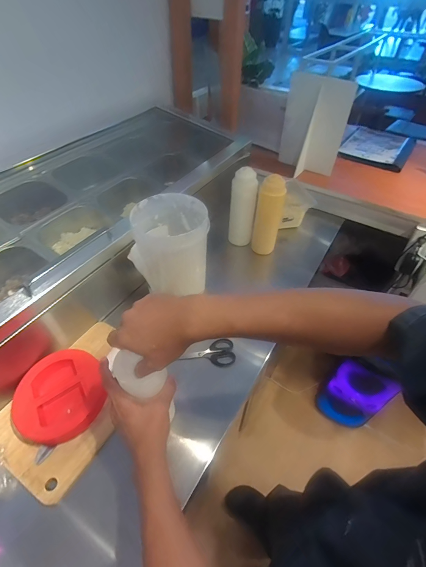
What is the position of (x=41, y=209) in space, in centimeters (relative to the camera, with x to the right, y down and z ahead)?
(-46.3, -19.9, 79.8)

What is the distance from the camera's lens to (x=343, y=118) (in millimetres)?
956

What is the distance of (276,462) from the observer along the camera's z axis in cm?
129.8

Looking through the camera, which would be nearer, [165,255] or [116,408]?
[116,408]

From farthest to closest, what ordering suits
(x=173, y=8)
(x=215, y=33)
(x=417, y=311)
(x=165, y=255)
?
(x=215, y=33) > (x=173, y=8) > (x=165, y=255) > (x=417, y=311)

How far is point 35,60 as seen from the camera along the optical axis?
1.05 metres

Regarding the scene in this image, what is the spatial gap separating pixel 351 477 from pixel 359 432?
7.54 inches

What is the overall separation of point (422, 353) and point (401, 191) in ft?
3.55

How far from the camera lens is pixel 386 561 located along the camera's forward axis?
23.9cm

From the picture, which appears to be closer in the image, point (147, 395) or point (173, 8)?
point (147, 395)

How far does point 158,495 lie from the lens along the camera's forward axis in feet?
1.14

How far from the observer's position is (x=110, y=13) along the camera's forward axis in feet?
3.36

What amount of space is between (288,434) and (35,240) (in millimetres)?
1303

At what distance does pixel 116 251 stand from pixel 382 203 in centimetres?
105.1

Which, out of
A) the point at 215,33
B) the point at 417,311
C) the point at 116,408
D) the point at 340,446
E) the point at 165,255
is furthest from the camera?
the point at 340,446

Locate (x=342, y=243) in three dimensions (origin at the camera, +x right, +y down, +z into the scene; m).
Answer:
(0.612, -0.192, 1.404)

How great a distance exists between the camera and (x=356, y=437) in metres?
1.37

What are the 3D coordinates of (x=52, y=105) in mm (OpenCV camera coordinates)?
(-613, -682, 1130)

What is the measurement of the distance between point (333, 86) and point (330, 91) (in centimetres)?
1.4

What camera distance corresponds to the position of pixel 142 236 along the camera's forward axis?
23.09 inches

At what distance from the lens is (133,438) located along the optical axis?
397 millimetres

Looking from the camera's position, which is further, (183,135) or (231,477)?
(231,477)

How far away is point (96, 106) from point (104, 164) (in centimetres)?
49.7
